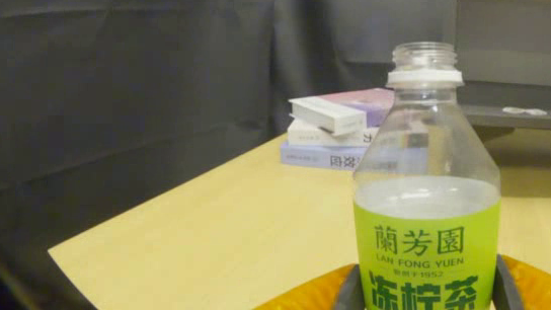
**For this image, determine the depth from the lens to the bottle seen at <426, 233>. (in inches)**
approximately 3.9 inches

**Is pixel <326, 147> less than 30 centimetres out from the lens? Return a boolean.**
false

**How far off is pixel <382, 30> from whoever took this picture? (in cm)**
approximately 86.7 centimetres

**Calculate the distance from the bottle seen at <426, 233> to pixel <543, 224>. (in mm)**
approximately 305 millimetres

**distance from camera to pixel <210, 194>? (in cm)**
approximately 47.9 centimetres

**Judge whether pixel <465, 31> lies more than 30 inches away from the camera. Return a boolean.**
false

